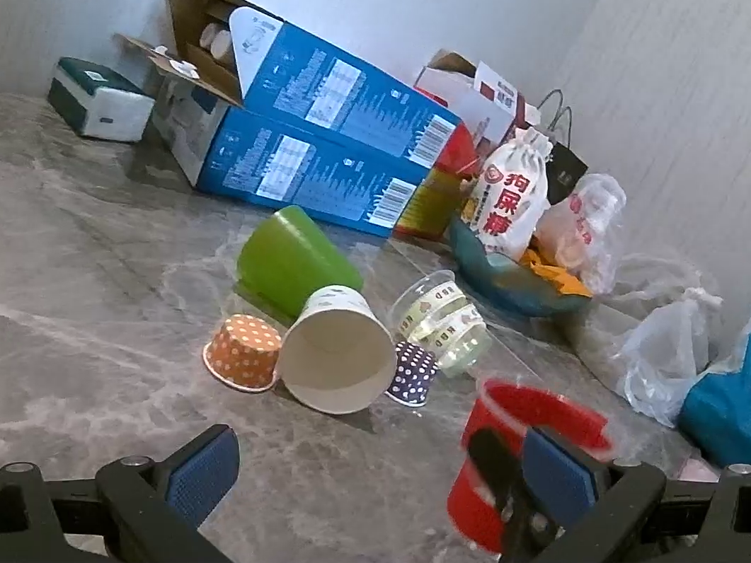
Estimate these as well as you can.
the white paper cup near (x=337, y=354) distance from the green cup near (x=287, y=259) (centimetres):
10.3
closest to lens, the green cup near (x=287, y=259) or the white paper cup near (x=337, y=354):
white paper cup
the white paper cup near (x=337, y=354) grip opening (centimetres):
7.0
